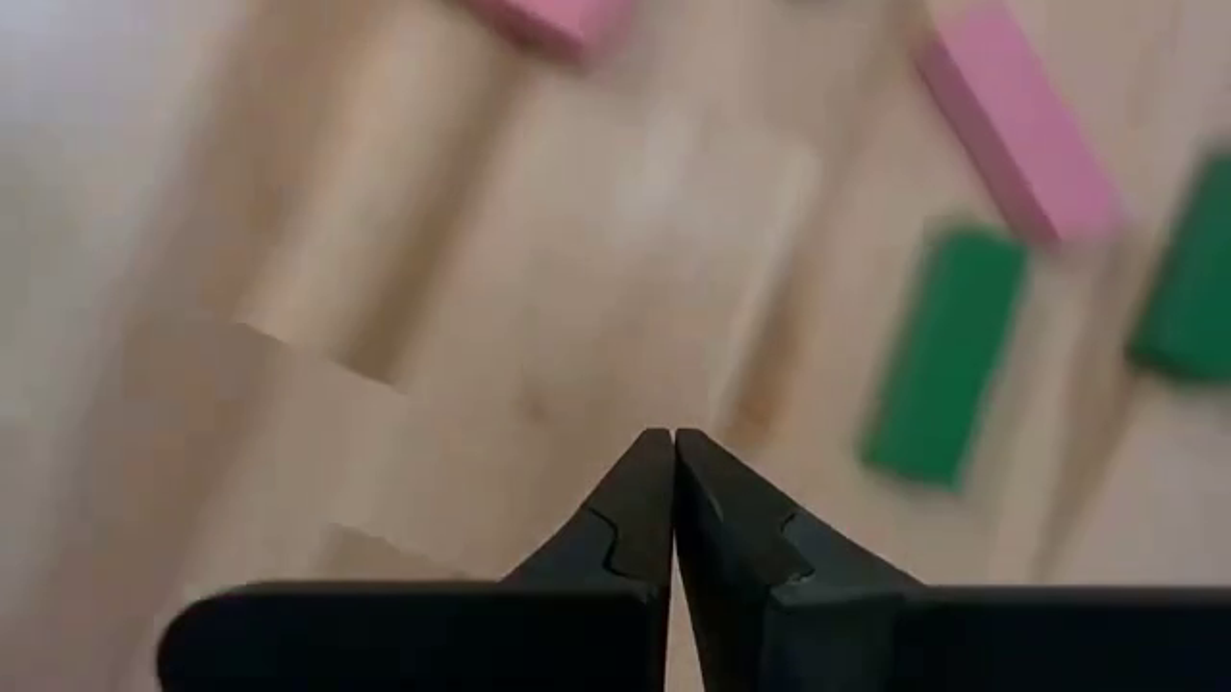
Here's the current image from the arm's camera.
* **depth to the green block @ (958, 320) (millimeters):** 181
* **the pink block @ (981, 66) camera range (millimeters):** 176
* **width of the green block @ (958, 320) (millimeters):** 29
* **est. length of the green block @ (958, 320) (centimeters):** 8
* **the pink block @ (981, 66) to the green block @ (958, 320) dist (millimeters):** 73
